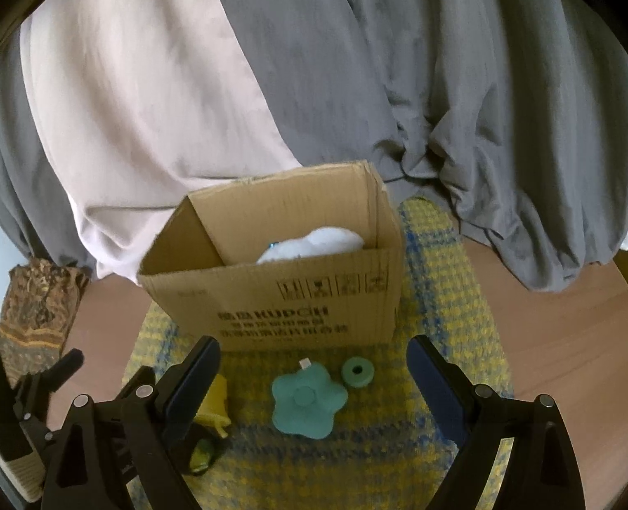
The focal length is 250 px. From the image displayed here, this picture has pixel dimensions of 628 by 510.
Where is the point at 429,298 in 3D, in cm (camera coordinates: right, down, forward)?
(13.7, 5.0, 27.5)

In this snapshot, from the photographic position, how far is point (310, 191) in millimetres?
270

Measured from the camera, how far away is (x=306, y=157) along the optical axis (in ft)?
1.243

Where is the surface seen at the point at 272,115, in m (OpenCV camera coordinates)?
(-0.060, -0.206, 0.332)

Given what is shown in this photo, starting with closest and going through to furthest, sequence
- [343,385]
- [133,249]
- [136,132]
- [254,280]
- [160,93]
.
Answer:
[254,280] → [343,385] → [160,93] → [136,132] → [133,249]

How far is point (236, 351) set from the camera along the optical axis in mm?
263

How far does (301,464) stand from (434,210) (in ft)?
1.332

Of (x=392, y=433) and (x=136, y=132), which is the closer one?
(x=392, y=433)

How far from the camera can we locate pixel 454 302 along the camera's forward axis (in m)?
0.263

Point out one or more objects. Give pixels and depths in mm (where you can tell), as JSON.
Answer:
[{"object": "open cardboard box", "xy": [292, 310], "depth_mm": 194}, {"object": "folded patterned fabric", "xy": [36, 310]}, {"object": "teal flower-shaped toy", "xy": [307, 402], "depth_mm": 193}, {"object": "wooden table", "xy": [548, 322]}, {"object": "white plush toy", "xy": [312, 243], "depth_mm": 233}, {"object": "yellow-and-blue checked mat", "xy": [445, 306], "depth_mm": 262}]

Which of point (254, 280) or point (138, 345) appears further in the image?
point (138, 345)

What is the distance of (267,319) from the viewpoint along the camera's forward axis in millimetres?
205

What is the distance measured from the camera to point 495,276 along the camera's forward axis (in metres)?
0.281

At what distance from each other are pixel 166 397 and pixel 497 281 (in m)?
0.363

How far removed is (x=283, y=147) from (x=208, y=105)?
0.140 m

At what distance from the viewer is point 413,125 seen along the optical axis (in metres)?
0.295

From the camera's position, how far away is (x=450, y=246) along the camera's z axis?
327 mm

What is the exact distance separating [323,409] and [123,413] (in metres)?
0.175
